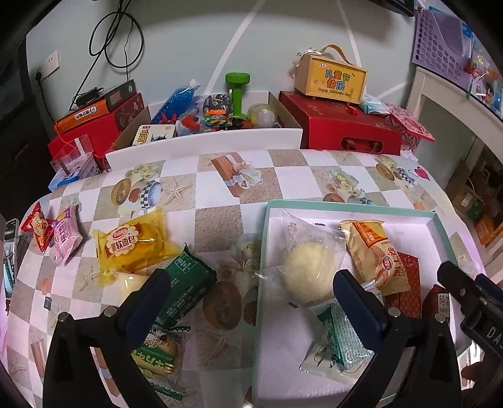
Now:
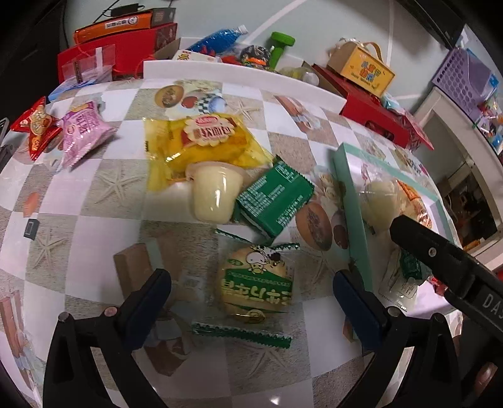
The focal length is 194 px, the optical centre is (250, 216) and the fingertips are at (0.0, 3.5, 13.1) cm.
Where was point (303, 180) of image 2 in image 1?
[199, 268]
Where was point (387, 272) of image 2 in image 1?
[314, 348]
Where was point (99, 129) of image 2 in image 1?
[72, 237]
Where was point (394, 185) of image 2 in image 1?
[333, 237]
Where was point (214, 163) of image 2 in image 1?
[122, 271]
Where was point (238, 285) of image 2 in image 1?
[138, 353]
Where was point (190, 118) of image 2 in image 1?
[110, 234]
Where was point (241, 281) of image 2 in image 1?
[141, 351]
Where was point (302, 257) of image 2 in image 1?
[203, 336]
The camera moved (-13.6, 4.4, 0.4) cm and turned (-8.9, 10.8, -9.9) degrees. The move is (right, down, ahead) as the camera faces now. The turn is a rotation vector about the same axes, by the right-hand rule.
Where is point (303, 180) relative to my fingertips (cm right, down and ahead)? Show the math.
Match in image 1: (199, 268)
Lens distortion: small
Corrected for the turn = (199, 268) rotated by (8.9, -10.8, 9.9) degrees = (153, 226)
Disparity in x = 153 − 303 = -150 px
Pixels from centre = 153 − 250 = -97 px
Depth = (focal length × move right − pixels from centre × move ahead) / disparity = (194 × (-13.6) − (-97) × 0.4) / (-150) = (-2638.4 − (-38.8)) / (-150) = -2599.6 / (-150) = 17.3 cm
Right of the camera ≈ 4.9 cm
Down from the camera ≈ -3.3 cm
Offset = (right, down, depth) − fingertips = (4.9, -3.3, 17.3) − (0.0, 3.5, 13.1) = (4.9, -6.8, 4.2) cm
Between the fingers? no
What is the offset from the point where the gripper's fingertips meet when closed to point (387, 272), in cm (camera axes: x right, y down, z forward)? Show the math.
Match in image 1: (314, 348)
Lens distortion: too large to triangulate
Depth by eye ≈ 16.3 cm
Right of the camera ≈ 14.7 cm
Down from the camera ≈ 6.1 cm
Offset = (right, down, depth) − fingertips = (14.7, 6.1, 16.3) − (0.0, 3.5, 13.1) = (14.7, 2.6, 3.2) cm
Between the fingers? no
